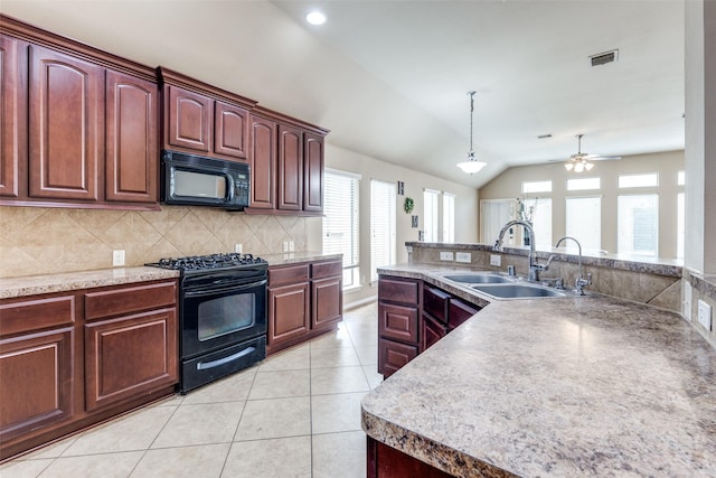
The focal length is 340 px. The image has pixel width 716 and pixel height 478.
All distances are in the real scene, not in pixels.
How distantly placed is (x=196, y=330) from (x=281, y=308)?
89 cm

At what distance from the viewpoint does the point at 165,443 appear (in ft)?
6.48

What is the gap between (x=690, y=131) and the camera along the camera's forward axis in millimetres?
1330

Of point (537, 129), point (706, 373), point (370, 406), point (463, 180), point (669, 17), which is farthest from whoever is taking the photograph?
point (463, 180)

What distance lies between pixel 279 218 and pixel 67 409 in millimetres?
2515

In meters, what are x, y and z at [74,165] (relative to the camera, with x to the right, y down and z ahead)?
(-1.85, -0.48, 2.19)

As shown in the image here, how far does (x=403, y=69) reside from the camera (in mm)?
3641

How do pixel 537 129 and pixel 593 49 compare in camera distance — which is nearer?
pixel 593 49

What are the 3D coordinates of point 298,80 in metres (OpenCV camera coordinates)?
(-0.60, -1.60, 3.39)

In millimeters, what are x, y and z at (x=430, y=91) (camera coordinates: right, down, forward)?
(906, -1854, 4227)

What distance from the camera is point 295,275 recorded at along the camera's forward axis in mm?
3480

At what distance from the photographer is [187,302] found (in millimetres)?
2508

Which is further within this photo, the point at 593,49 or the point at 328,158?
the point at 328,158

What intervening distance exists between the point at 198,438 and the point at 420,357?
5.86ft

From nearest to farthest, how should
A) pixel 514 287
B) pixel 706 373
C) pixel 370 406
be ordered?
pixel 370 406
pixel 706 373
pixel 514 287

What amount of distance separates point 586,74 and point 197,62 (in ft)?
13.3

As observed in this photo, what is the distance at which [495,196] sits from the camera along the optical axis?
9.55 m

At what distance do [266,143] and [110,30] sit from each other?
4.85 feet

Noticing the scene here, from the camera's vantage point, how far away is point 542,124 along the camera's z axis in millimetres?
5574

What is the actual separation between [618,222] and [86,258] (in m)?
9.59

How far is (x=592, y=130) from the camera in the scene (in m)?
5.88

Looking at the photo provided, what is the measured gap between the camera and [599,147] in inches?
280

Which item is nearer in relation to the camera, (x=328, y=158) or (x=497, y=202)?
(x=328, y=158)
